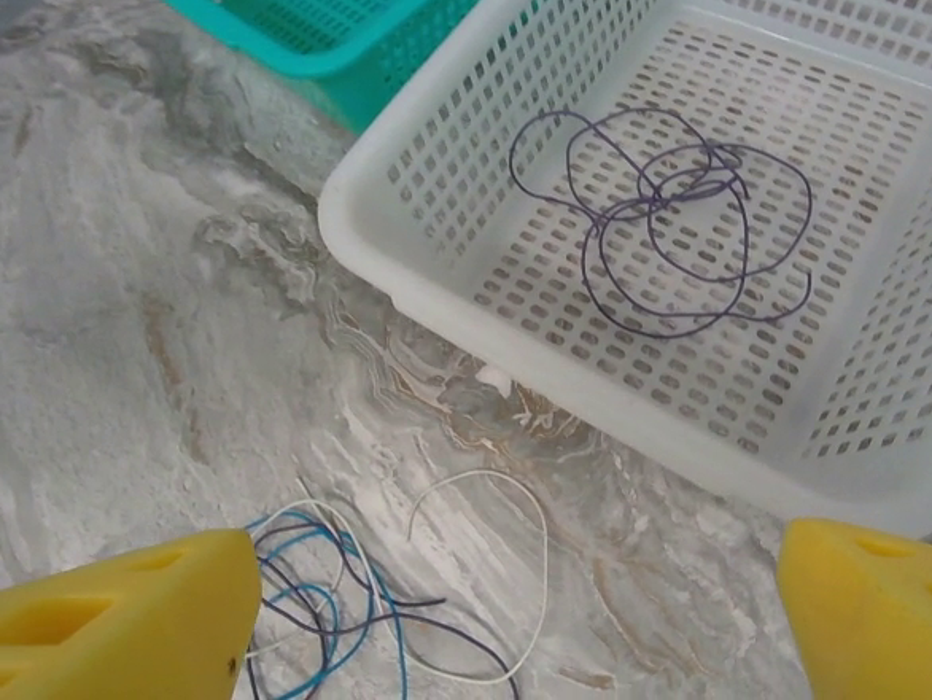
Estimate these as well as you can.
Which way is the white basket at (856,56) from the gripper, left or right?
Options: left | right
=> right
How much more must the gripper move forward for its fingers to be level with the white basket?
Options: 45.7 in | 7.7 in | 14.0 in | 25.3 in
=> 14.0 in
How far is the white basket from the tool's pointing line, up or down, in the wrist camera image?
Options: 2.2 in down | 2.2 in up
=> 2.2 in up
